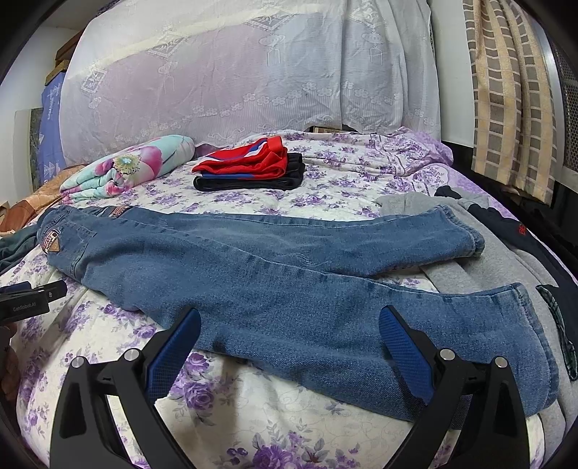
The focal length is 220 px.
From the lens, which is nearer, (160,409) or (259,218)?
(160,409)

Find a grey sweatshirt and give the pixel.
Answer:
[480, 267]

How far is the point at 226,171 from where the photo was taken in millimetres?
476

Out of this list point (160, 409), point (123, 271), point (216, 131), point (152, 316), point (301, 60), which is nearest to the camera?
point (160, 409)

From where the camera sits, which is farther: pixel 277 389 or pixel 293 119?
pixel 293 119

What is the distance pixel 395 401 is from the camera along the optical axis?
90 millimetres

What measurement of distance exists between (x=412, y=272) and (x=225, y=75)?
911 millimetres

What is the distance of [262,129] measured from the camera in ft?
2.47

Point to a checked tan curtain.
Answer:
(513,108)

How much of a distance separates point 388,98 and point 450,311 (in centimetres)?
84.8

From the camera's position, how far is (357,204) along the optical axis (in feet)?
1.26

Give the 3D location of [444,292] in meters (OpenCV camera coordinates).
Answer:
(0.148, 0.045, 0.173)

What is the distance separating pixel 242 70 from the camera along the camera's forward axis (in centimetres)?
64.5

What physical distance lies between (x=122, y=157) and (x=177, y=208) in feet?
1.06

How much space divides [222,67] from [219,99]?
0.15m

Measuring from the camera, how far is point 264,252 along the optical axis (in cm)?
23.2

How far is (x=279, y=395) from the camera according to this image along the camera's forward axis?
0.11 meters

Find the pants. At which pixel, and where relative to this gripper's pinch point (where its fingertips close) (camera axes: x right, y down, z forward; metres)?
[271,288], offset (-0.016, -0.001, 0.055)

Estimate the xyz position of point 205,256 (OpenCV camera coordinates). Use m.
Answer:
(-0.081, 0.010, 0.201)

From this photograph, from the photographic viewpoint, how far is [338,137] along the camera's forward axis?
697mm
